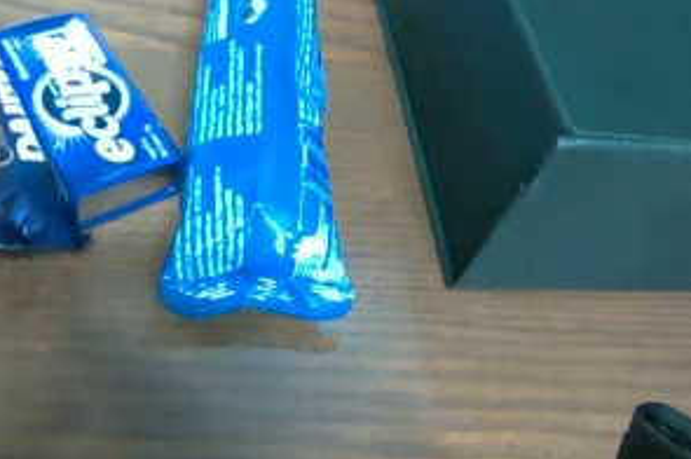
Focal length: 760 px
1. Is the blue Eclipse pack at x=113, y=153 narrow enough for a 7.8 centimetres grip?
Yes.
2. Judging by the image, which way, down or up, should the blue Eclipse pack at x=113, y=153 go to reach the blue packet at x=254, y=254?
Down.
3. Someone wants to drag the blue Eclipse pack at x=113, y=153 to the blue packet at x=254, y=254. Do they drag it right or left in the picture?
Right.
